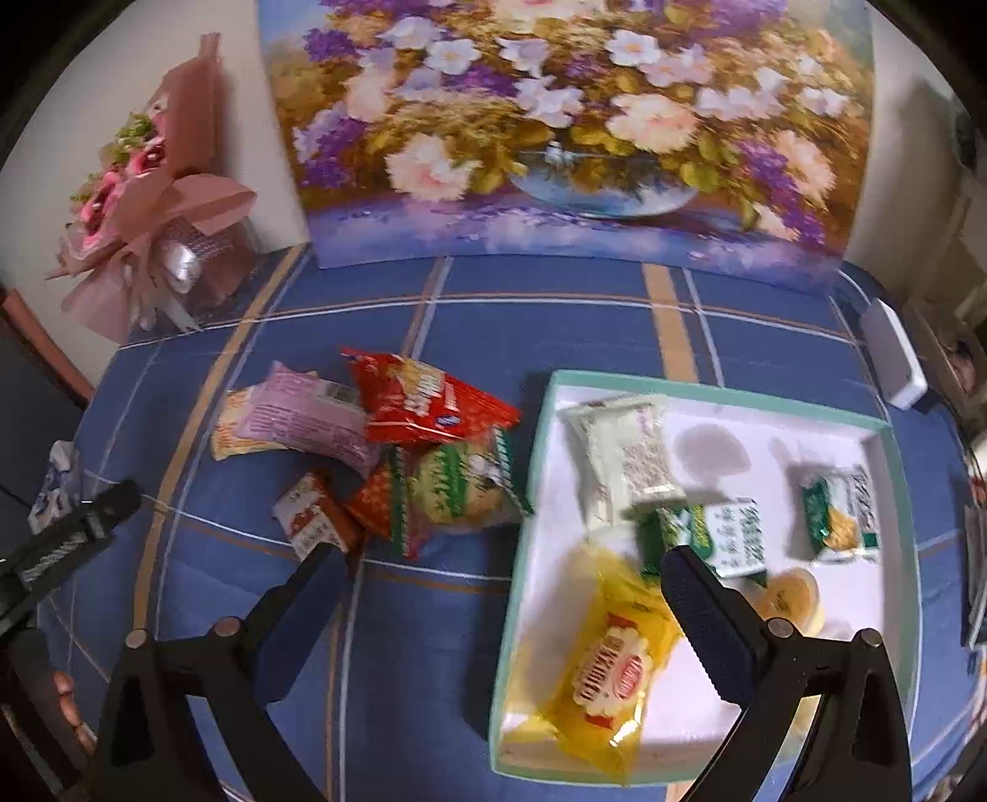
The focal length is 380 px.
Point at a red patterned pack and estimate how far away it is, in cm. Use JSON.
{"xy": [409, 399], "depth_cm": 20.6}
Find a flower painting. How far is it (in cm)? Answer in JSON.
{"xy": [697, 168], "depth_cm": 23.6}
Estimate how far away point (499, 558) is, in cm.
20.7
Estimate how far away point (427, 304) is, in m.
0.316
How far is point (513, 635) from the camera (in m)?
0.171
